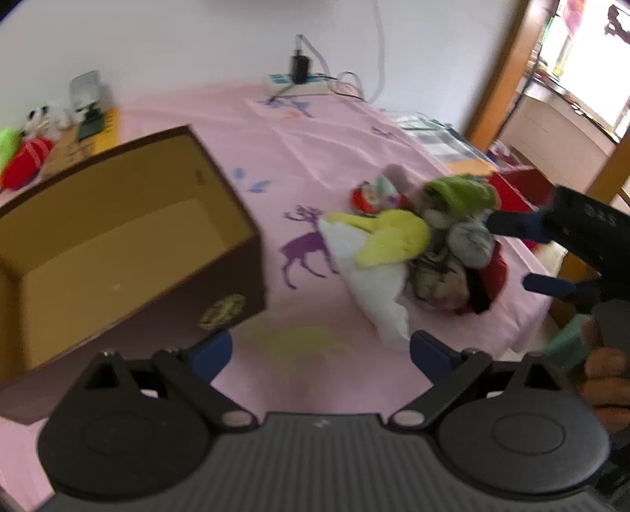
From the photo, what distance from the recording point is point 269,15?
0.512 metres

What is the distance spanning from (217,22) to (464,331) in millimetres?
760

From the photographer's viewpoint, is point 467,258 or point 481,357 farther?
point 467,258

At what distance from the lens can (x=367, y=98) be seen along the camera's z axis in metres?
0.873

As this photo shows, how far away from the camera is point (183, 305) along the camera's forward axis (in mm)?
187

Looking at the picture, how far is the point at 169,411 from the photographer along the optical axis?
5.4cm

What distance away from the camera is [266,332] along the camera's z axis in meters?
0.267

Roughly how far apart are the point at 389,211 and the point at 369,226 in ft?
0.091

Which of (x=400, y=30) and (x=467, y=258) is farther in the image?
(x=400, y=30)

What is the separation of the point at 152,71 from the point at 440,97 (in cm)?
107.4

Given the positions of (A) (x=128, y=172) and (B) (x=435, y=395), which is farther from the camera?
(A) (x=128, y=172)

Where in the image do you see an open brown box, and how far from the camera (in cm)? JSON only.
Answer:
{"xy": [118, 244], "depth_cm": 29.4}

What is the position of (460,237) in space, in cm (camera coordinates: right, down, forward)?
(14.4, -2.5, 28.3)

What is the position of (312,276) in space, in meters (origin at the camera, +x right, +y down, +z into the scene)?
(-0.011, 0.016, 0.314)

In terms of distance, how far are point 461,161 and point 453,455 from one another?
85.5 cm

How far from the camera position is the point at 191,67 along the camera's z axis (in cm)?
53.1

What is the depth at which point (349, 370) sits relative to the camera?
0.257 m

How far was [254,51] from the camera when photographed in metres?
0.577
